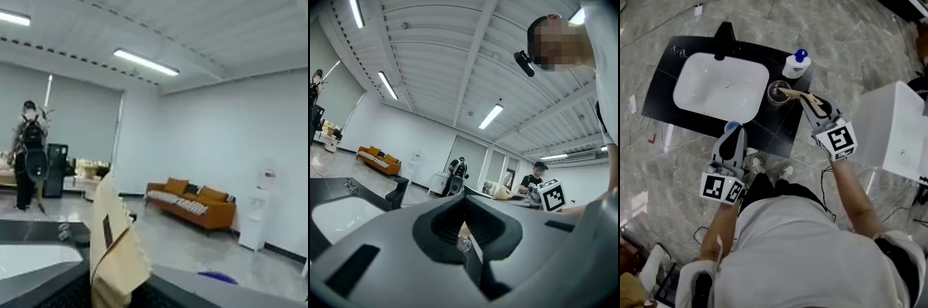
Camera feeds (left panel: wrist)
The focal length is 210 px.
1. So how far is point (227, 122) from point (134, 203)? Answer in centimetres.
254.9 centimetres
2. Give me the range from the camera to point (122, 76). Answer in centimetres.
468.1 centimetres
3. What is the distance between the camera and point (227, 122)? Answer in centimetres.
390.4 centimetres
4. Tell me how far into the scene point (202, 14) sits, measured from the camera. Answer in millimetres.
2388 millimetres
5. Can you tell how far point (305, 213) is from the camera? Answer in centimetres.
267.8 centimetres
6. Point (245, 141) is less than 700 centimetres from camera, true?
yes
